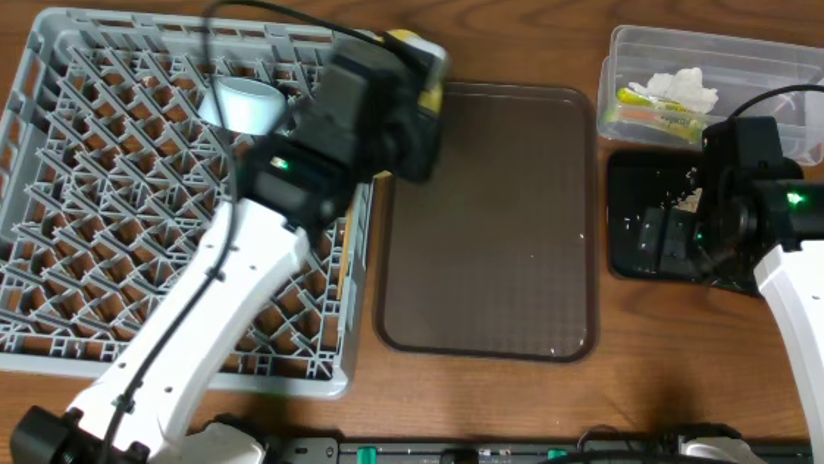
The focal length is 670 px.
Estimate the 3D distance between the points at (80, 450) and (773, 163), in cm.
57.4
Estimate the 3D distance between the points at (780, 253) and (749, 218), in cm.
3.6
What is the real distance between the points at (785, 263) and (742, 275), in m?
0.20
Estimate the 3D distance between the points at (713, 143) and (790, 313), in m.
0.18
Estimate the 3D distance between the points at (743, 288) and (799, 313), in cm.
20.0
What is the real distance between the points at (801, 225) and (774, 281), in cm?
4.5
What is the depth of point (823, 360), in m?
0.44
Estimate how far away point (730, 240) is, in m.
0.53
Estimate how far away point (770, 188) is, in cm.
50.5
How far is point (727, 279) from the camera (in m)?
0.66
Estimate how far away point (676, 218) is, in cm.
68.3
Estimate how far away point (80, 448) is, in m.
0.45
